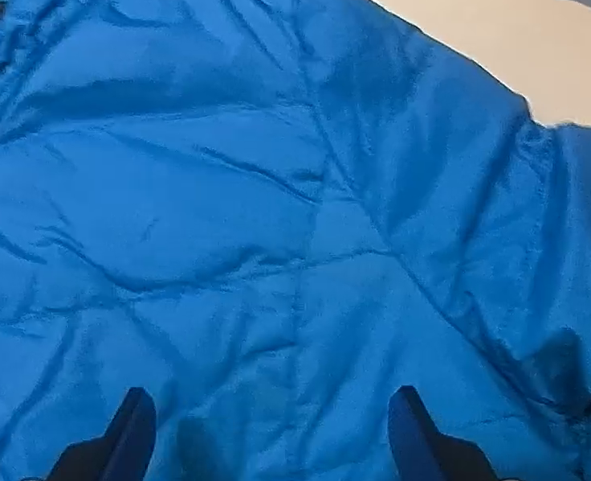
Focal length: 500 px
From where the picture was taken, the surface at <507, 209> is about 17.4 centimetres away.
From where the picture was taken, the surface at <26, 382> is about 12.9 centimetres away.
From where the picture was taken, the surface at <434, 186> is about 17.5 centimetres away.
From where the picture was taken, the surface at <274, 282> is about 15.5 centimetres away.
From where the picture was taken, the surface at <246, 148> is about 17.1 centimetres away.
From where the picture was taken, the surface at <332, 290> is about 15.7 centimetres away.
